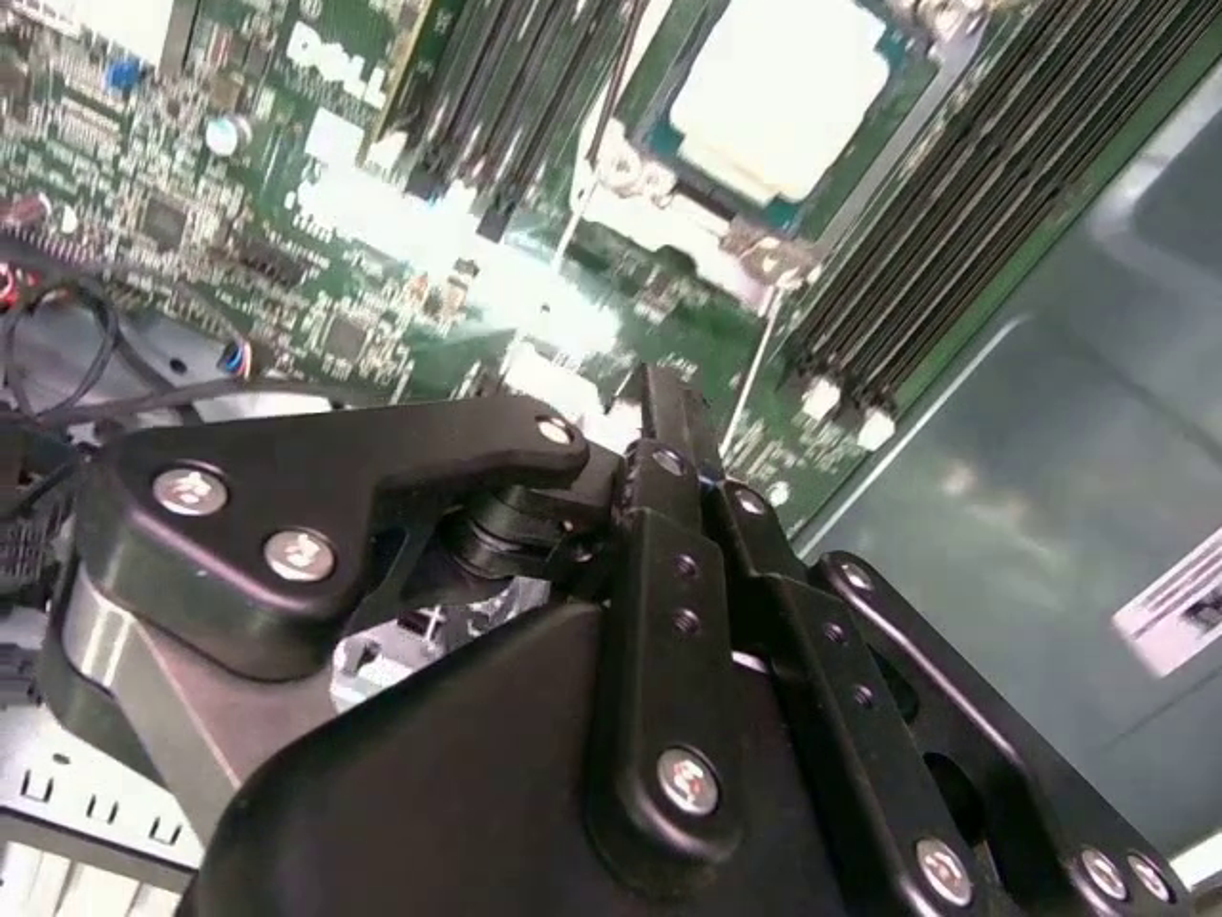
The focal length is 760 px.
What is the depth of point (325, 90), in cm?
19.9
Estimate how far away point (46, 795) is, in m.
0.226
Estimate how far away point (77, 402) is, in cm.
23.3
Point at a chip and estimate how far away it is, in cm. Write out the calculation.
Location: (163, 220)
Edge pixels: (156, 246), (171, 202)
Span in pixels = √((171 − 156)² + (246 − 202)²) = 46 px
Physical span ≈ 1.4 cm
Distance from the camera = focal length × physical span ÷ span in pixels = 760 × 1.4 ÷ 46 = 23.1 cm
